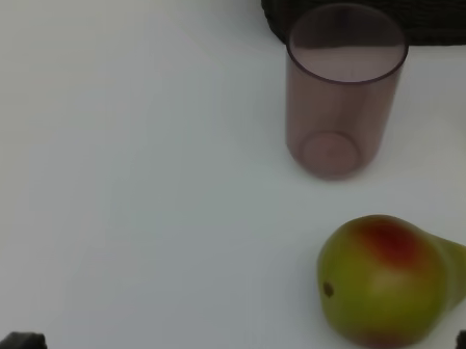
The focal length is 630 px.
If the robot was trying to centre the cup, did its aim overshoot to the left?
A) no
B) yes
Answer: B)
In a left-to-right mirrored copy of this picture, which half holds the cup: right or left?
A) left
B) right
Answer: A)
